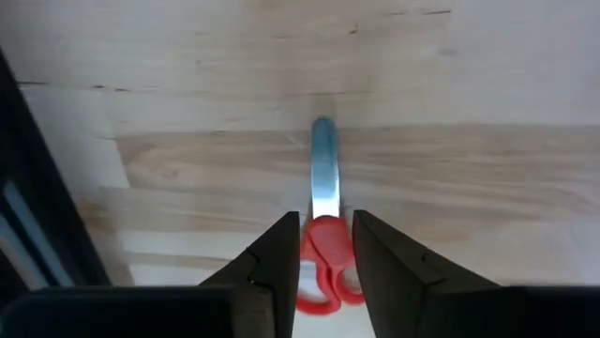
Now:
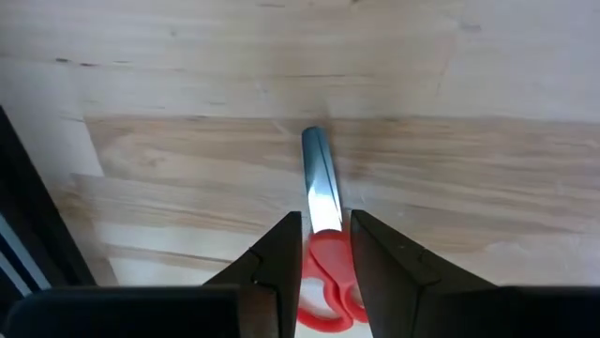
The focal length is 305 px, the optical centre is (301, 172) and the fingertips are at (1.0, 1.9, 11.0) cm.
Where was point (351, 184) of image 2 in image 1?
[352, 184]
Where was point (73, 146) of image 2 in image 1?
[102, 162]
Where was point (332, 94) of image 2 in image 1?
[337, 109]
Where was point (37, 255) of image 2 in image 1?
[67, 265]
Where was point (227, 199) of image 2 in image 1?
[239, 203]
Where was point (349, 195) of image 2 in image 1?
[350, 194]
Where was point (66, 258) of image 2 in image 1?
[89, 265]
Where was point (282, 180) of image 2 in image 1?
[291, 184]
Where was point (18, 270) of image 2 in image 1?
[47, 277]
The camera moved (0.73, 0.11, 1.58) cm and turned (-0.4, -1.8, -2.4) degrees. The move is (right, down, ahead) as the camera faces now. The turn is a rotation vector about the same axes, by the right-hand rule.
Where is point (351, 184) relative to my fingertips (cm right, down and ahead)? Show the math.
In image 1: (352, 184)
Lens distortion: small, but the parallax is too slight for a reliable depth
Depth by eye ≈ 11.8 cm
Right of the camera = (x − centre x) × depth ÷ focal length = (351 − 301) × 11.8 ÷ 305 = 1.9 cm
Down from the camera = (y − centre y) × depth ÷ focal length = (184 − 172) × 11.8 ÷ 305 = 0.5 cm
From the fingertips = (right, down, depth) − fingertips = (1.9, 0.5, 11.8) − (1.0, 1.9, 11.0) = (0.9, -1.4, 0.8) cm
Would closing now pinch that exact spot? maybe
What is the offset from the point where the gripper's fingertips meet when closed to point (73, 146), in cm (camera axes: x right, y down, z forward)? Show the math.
In image 1: (102, 162)
Lens distortion: small
Corrected for the turn = (102, 162) rotated by (0.4, 1.8, 2.4) degrees = (116, 152)
Shift in x = 116 − 73 = 43 px
Pixels from centre = 116 − 301 = -185 px
Depth = (focal length × move right − pixels from centre × move ahead) ÷ shift = (305 × 0.73 − (-185) × 1.58) ÷ 43 = (222.65 − (-292.3)) ÷ 43 = 514.95 ÷ 43 = 12.0 cm
Right of the camera = (x − centre x) × depth ÷ focal length = (73 − 301) × 12.0 ÷ 305 = -9.0 cm
Down from the camera = (y − centre y) × depth ÷ focal length = (146 − 172) × 12.0 ÷ 305 = -1.0 cm
From the fingertips = (right, down, depth) − fingertips = (-9.0, -1.0, 12.0) − (1.0, 1.9, 11.0) = (-10.0, -2.9, 1.0) cm
Would closing now pinch that exact spot? no
